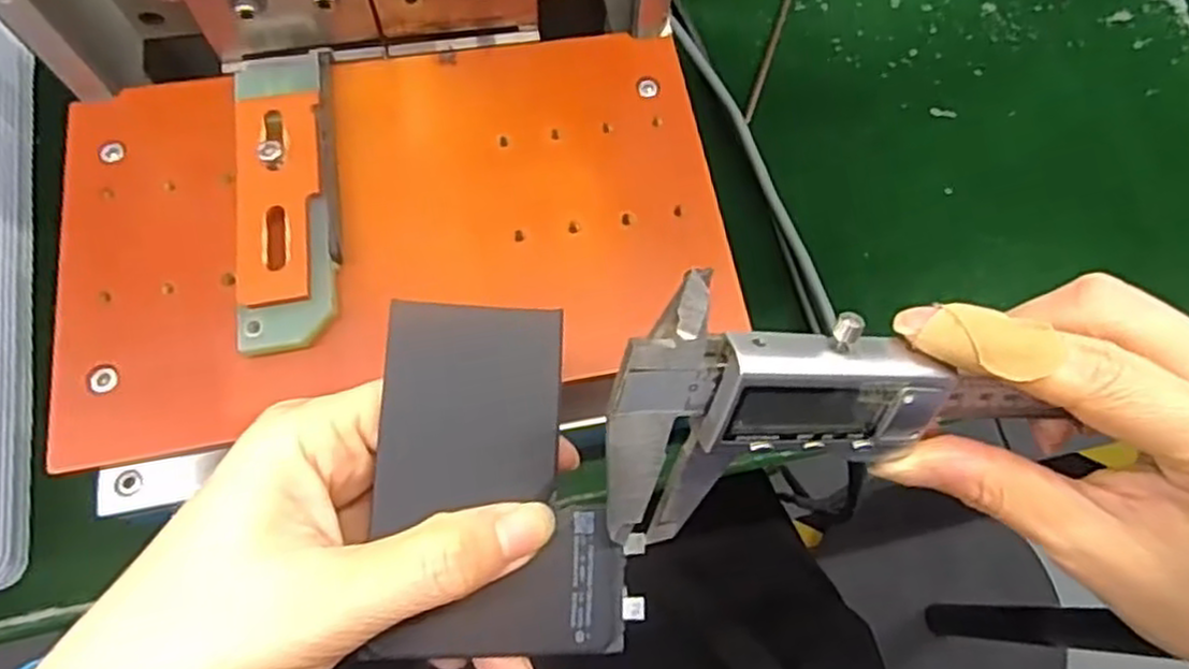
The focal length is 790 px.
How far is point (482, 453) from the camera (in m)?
0.21
